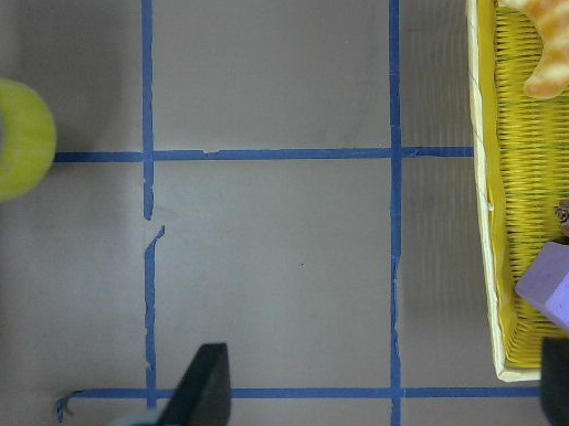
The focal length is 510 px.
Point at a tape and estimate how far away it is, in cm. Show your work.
Location: (23, 158)
Endpoints: (22, 83), (22, 194)
Apparent span = 194 - 83 = 111 px
Physical span ≈ 9.6 cm
Distance from the camera = focal length × physical span / apparent span = 510 × 9.6 / 111 = 44.1 cm
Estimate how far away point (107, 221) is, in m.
0.504
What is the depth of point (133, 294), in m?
0.505
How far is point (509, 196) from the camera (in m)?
0.487
